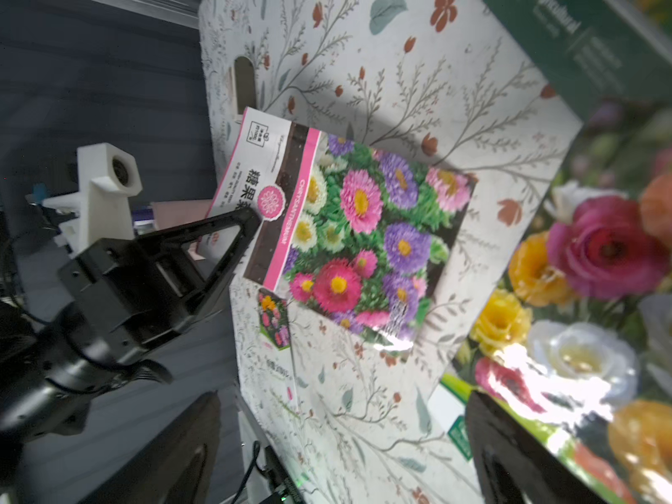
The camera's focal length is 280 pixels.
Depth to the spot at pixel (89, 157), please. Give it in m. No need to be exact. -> About 0.19 metres
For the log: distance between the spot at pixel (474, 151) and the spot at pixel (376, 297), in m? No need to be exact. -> About 0.10 metres
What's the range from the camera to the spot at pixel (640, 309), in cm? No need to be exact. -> About 9 centimetres
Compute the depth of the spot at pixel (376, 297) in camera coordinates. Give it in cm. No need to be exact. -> About 18 centimetres
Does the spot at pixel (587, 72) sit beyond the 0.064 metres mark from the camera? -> Yes
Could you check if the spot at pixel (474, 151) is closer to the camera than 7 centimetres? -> No
